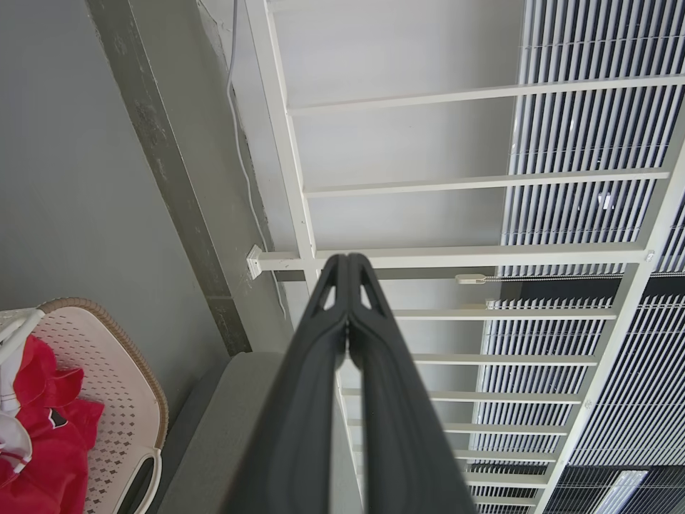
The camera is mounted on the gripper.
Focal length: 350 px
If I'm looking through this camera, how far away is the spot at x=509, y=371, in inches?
The camera is 44 inches from the spot at x=509, y=371.
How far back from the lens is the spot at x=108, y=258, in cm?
56 centimeters or so.
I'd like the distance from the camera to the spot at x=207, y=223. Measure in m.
About 0.74 meters.
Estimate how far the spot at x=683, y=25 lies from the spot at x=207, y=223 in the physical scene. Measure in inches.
Just about 40 inches.
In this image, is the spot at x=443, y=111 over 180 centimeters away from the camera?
no
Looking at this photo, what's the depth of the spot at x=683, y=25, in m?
Estimated at 0.62 meters.
